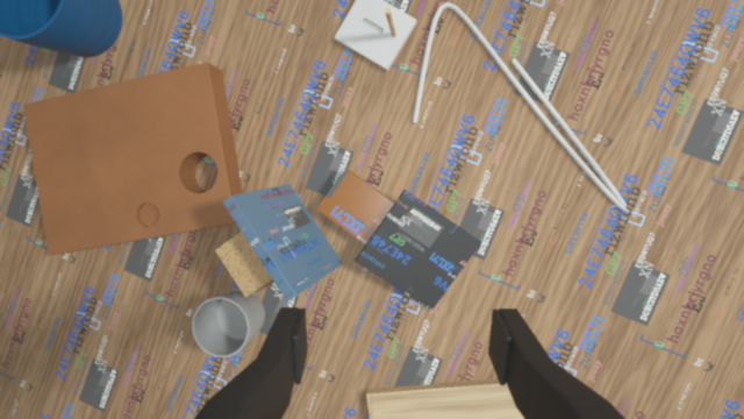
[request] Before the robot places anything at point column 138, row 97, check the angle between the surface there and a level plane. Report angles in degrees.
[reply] 0
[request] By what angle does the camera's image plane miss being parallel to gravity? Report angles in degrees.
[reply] 81
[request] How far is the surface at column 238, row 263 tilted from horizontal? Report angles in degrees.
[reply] 0
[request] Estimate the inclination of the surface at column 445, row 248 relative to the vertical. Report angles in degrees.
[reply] 74
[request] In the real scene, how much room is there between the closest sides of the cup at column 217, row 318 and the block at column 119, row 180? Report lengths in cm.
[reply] 7
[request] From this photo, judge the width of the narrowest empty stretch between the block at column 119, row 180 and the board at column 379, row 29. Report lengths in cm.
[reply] 12
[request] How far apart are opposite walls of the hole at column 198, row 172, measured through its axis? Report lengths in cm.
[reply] 4
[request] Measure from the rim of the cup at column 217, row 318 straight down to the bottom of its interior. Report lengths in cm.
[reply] 4
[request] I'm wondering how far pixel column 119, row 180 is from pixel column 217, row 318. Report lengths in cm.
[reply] 17
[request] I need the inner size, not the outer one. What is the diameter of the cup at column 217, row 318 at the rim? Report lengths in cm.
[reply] 5
